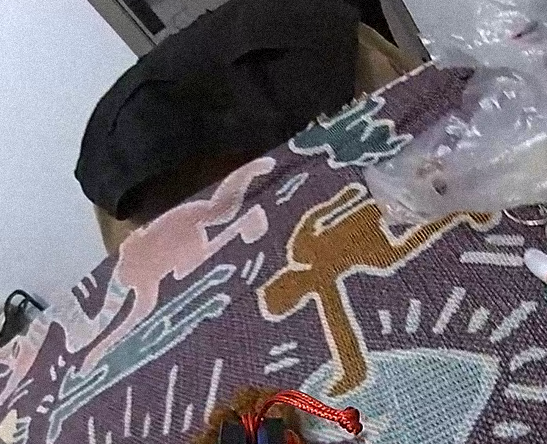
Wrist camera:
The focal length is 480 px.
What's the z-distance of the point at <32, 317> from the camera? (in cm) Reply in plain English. 189.4 centimeters from the camera.
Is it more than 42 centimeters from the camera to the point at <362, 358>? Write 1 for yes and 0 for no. 0
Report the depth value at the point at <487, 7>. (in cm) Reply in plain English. 31.3 centimeters.
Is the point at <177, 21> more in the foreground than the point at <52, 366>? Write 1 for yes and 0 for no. 0
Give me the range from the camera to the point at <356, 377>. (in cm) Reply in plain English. It's 25.4 centimeters away.
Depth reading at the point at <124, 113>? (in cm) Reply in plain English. 69.4 centimeters.
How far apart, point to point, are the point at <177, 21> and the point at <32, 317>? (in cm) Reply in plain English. Around 136.1 centimeters, point to point.
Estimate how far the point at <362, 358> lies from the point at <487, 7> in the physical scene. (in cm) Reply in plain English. It comes to 27.1 centimeters.
